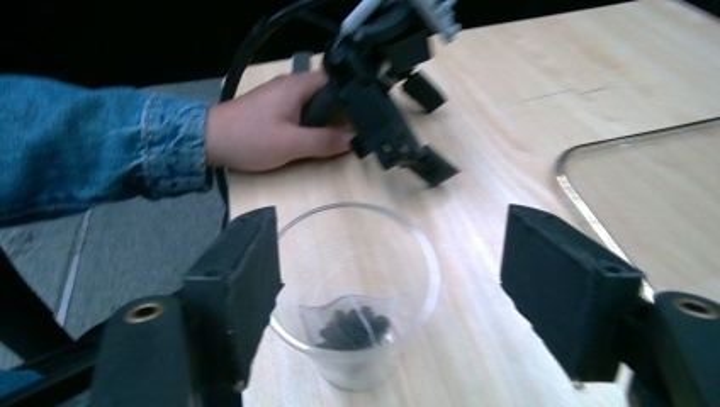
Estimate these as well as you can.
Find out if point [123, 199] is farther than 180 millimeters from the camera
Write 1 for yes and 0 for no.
1
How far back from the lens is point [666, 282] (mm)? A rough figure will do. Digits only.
236
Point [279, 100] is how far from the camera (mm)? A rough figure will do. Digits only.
281
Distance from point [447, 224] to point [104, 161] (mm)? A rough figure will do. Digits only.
245
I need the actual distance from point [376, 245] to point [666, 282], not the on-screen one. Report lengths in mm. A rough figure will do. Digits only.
197
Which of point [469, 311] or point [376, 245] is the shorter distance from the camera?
point [376, 245]
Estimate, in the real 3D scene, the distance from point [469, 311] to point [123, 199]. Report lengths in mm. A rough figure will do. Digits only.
261
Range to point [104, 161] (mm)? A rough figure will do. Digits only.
253
